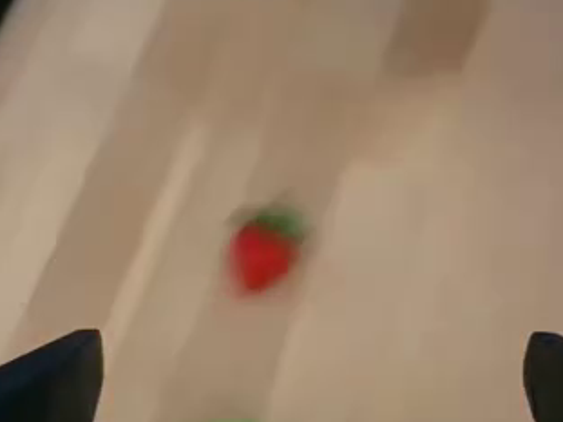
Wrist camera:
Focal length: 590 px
[request] Hey, which is nearer the camera, the spot at (420, 357) or the spot at (82, 162)?
[reply] Comparing the spot at (420, 357) with the spot at (82, 162), the nearer to the camera is the spot at (420, 357).
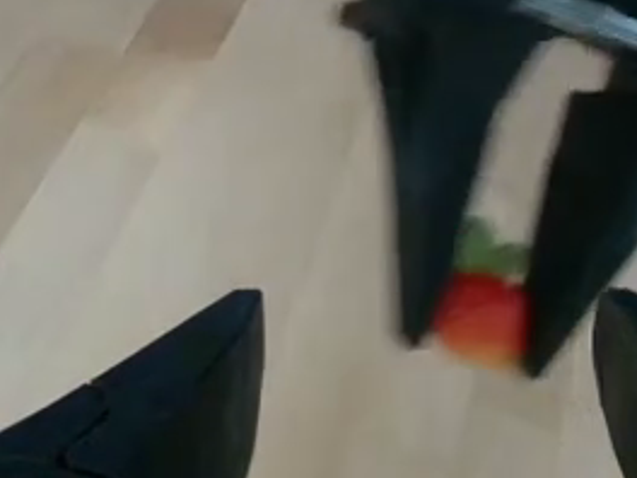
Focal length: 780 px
[request] Hey, which is nearer the camera, the spot at (577, 271) or the spot at (609, 462)?
[reply] Comparing the spot at (577, 271) with the spot at (609, 462), the nearer to the camera is the spot at (577, 271).
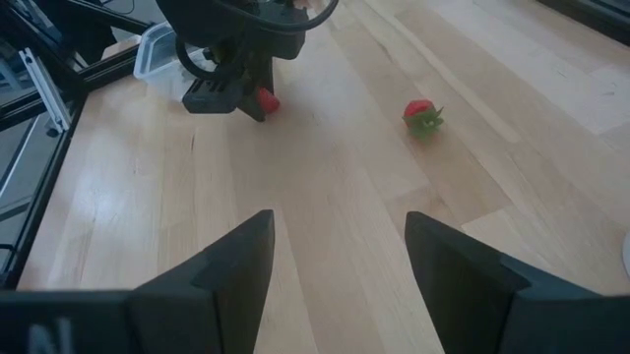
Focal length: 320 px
[request] Hey, which is nearer the camera, the spot at (333, 283) or the spot at (105, 168)?
[reply] Comparing the spot at (333, 283) with the spot at (105, 168), the nearer to the camera is the spot at (333, 283).
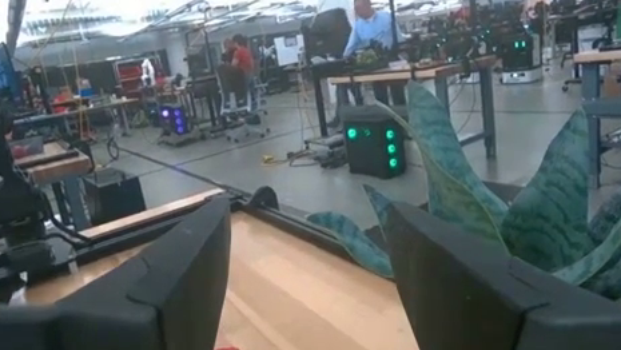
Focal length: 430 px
[request] Hey, which is nearer the camera, the spot at (489, 301) or the spot at (375, 28)?
[reply] Comparing the spot at (489, 301) with the spot at (375, 28), the nearer to the camera is the spot at (489, 301).
